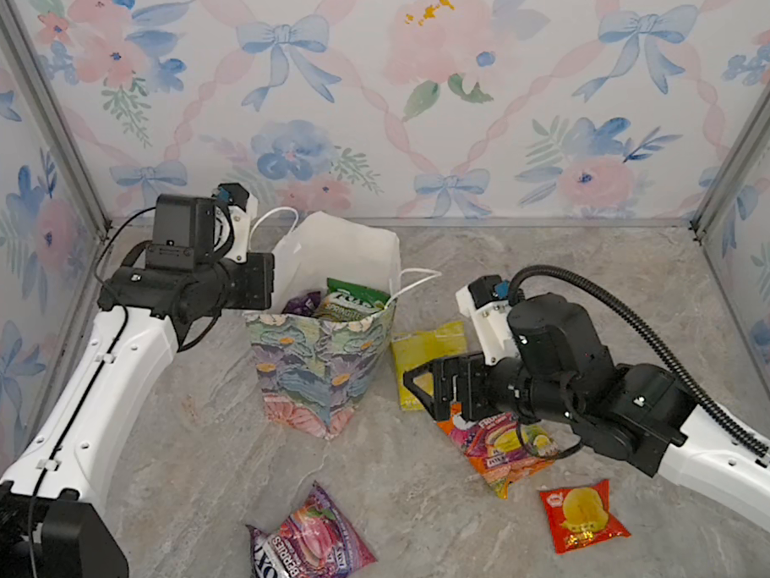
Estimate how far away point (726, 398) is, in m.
1.001
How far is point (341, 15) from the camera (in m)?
0.960
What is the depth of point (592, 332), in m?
0.557
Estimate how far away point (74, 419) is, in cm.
47.2
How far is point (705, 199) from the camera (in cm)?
122.4
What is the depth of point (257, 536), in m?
0.828
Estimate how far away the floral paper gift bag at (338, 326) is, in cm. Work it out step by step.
Actual size: about 32.0 cm
Opposite edges: (326, 435), (349, 218)
Size in the image = sqrt((349 - 326)^2 + (435 - 218)^2) = 218 px
Focal length: about 630 px
Depth = focal length * actual size / size in the image = 630 * 32.0 / 218 = 92.5 cm
